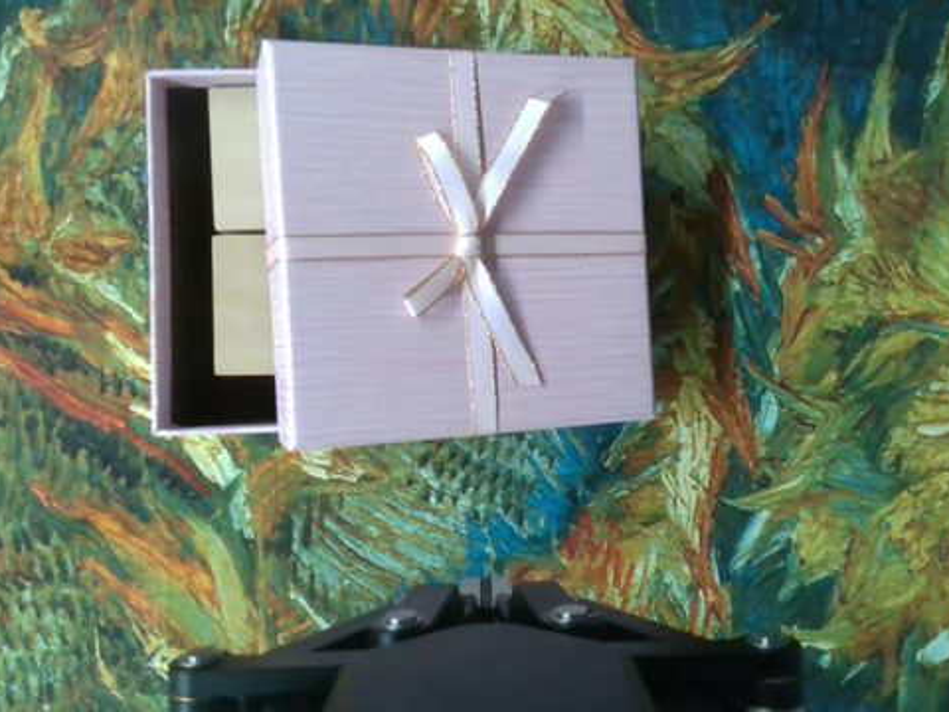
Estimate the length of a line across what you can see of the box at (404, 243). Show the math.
Physical size ≈ 14.8 cm
Edge pixels: (404, 48), (404, 440)
Apparent size = 440 - 48 = 392 px
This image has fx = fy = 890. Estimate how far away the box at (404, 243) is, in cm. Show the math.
Depth = focal length · physical size / apparent size = 890 · 14.8 / 392 = 33.6 cm
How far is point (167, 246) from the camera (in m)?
0.366
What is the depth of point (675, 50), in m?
0.428
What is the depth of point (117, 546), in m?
0.420
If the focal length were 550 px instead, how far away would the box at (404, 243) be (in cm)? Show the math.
Depth = focal length · physical size / apparent size = 550 · 14.8 / 392 = 20.8 cm
